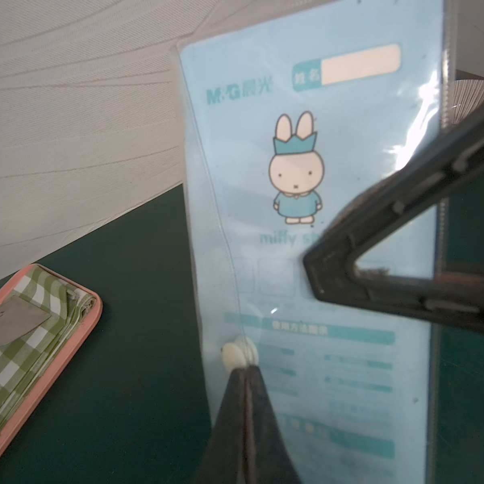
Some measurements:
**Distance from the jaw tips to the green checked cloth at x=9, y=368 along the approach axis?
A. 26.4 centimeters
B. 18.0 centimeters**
B

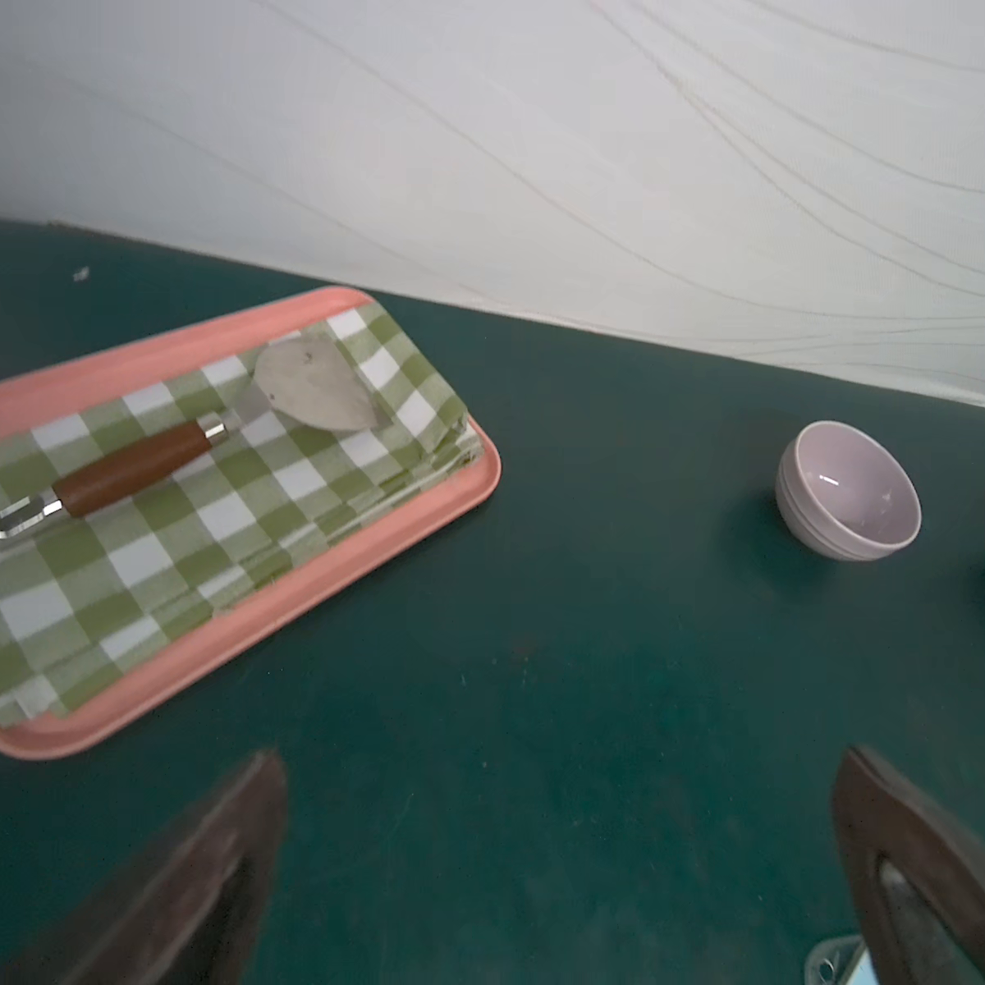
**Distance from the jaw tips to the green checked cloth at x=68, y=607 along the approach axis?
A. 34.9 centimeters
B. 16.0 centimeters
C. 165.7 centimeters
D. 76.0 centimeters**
B

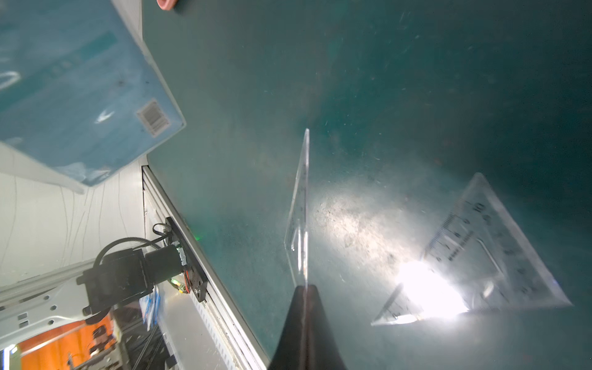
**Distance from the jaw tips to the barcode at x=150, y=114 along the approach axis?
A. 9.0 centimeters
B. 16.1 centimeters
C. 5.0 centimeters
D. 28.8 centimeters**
A

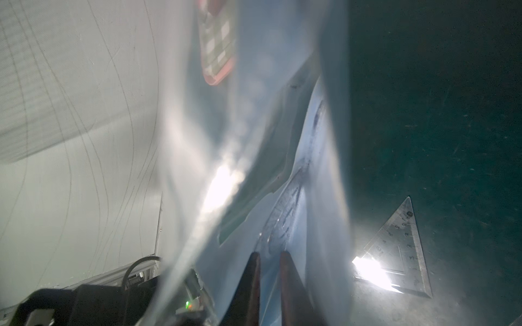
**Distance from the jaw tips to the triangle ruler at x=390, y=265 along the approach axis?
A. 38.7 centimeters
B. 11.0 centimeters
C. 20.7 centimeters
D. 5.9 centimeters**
D

